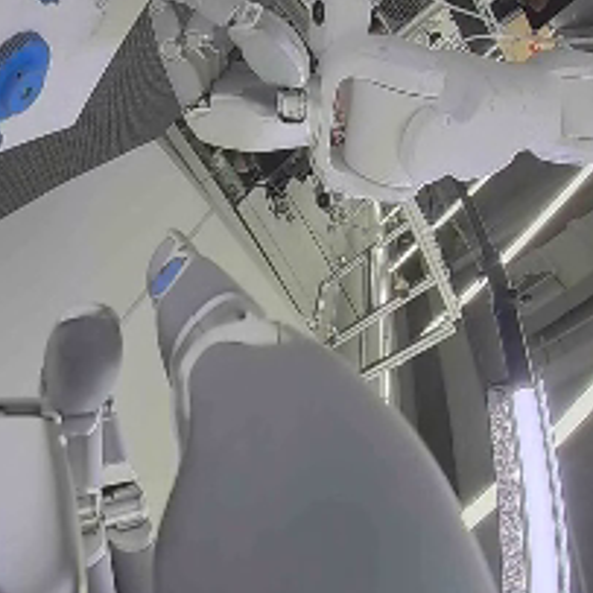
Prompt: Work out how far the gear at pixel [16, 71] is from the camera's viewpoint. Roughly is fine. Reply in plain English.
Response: The gear at pixel [16, 71] sits 8 in from the camera.

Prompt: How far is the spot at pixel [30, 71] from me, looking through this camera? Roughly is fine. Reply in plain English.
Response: From where the picture was taken, the spot at pixel [30, 71] is about 9 in away.

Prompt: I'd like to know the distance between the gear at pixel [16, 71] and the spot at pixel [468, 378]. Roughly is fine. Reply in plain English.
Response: Measured point to point, the gear at pixel [16, 71] and the spot at pixel [468, 378] are 107 in apart.

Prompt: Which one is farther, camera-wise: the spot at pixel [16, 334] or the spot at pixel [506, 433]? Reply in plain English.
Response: Comparing the spot at pixel [16, 334] with the spot at pixel [506, 433], the object at greater depth is the spot at pixel [16, 334].

